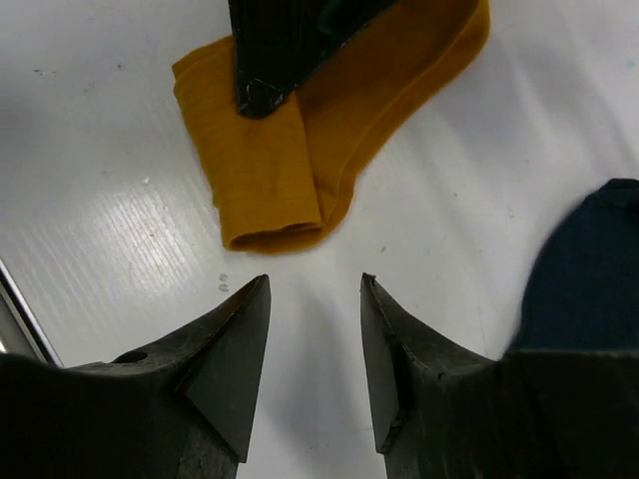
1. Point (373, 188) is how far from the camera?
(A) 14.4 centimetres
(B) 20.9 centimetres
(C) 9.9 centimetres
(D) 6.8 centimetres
B
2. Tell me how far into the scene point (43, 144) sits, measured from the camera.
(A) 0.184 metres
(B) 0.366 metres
A
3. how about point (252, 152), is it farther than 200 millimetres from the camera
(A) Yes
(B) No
B
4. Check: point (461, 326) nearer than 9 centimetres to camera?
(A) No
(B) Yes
A
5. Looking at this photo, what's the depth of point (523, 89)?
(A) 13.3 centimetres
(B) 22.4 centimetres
B
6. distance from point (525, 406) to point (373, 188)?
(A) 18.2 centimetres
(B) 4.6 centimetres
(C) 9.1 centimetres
A
